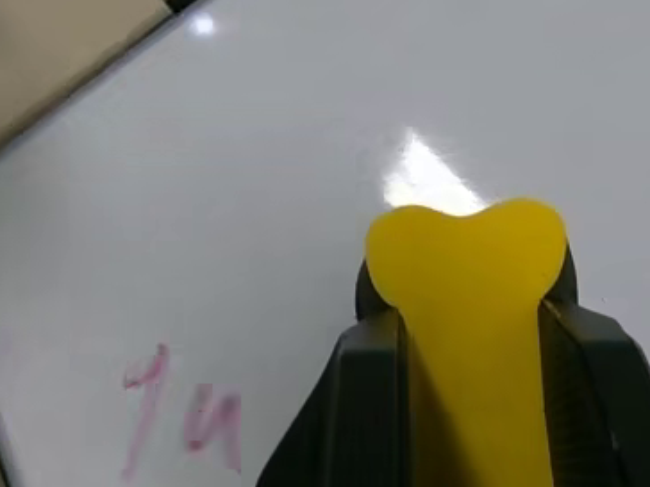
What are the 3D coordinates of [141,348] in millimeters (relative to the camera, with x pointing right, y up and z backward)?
(-42, -25, -169)

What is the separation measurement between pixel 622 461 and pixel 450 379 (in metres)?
0.035

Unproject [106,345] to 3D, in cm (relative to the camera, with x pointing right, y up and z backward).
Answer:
(-5.1, -2.4, -17.2)

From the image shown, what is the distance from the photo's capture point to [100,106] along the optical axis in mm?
202

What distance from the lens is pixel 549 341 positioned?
90 millimetres

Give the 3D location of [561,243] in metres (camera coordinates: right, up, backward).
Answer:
(0.035, 0.000, -0.102)

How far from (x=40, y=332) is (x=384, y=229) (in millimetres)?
111

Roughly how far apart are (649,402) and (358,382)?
3.0 centimetres

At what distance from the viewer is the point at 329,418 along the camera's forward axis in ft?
0.233

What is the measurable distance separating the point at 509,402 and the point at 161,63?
147mm

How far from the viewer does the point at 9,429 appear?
172mm

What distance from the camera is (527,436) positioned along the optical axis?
9.1 centimetres

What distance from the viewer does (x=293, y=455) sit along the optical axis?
0.070 m

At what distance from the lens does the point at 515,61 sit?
0.172 metres

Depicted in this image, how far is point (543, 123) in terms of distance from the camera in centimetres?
16.3

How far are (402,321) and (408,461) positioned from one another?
0.107ft

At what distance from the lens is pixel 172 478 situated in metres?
0.155

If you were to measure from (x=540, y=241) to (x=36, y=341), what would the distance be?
12.9 centimetres

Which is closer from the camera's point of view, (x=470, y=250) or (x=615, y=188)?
(x=470, y=250)
